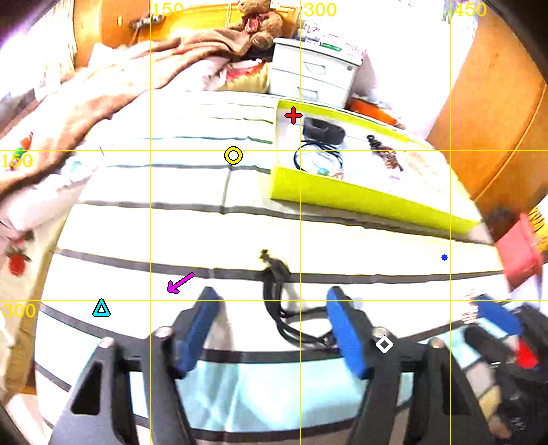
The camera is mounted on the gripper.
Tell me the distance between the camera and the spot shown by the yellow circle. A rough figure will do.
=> 20 centimeters.
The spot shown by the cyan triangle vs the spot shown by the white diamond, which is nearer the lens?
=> The spot shown by the white diamond.
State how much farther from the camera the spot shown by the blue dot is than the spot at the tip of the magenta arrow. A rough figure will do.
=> 5 centimeters.
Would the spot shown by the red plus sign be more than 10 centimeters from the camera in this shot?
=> Yep.
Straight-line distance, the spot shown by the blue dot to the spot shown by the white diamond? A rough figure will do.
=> 18 centimeters.
